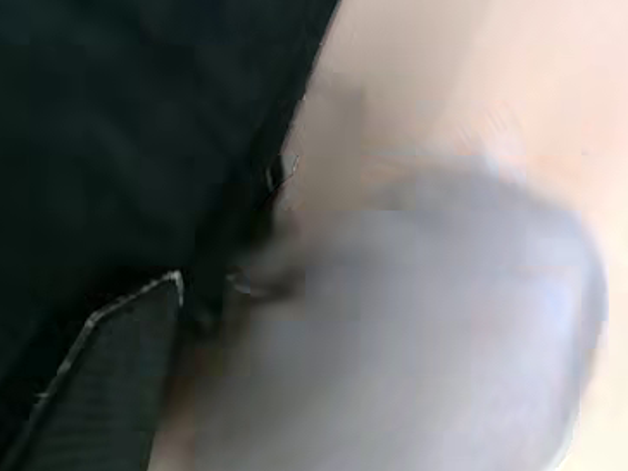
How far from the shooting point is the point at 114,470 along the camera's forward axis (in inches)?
3.06

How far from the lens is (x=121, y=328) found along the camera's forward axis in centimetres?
7.9

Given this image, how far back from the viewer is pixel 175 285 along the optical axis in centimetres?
9.5

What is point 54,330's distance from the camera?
2.77 inches

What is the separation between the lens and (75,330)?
71 mm
